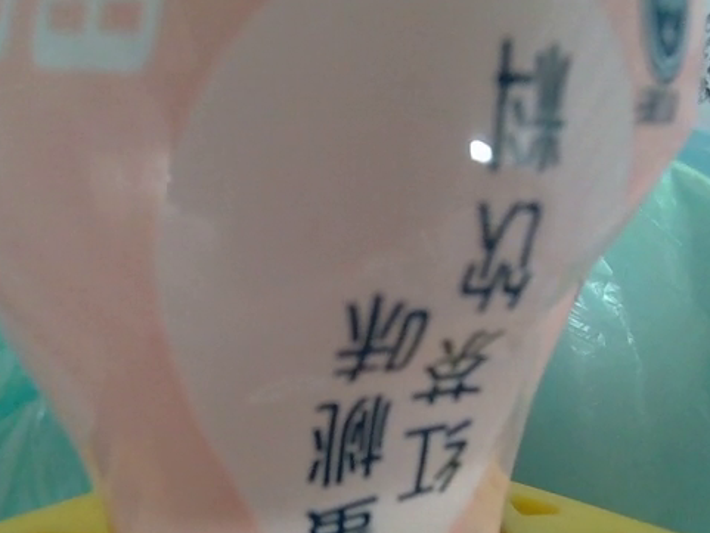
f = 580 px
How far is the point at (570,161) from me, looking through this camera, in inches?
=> 2.0 in
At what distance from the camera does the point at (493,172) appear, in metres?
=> 0.048 m
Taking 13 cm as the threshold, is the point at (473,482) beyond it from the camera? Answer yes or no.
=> no
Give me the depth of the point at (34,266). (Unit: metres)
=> 0.048 m
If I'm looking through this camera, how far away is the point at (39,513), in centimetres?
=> 7.2 cm
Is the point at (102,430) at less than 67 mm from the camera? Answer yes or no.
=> yes
